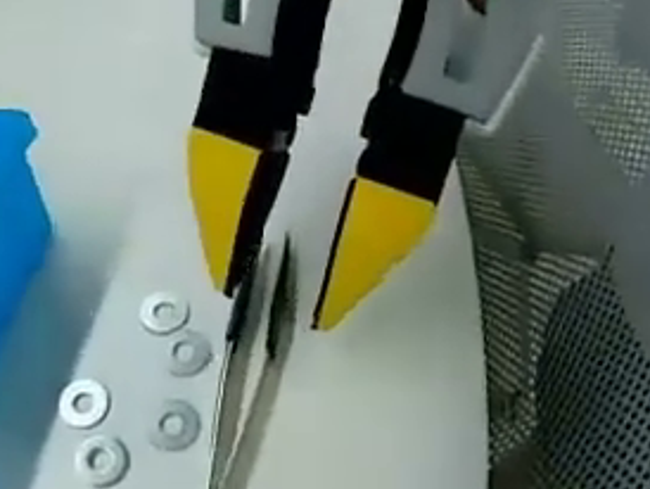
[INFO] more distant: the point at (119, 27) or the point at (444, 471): the point at (119, 27)
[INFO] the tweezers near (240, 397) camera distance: 14.0 centimetres
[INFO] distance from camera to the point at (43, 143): 20.7 centimetres
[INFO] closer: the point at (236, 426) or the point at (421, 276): the point at (236, 426)
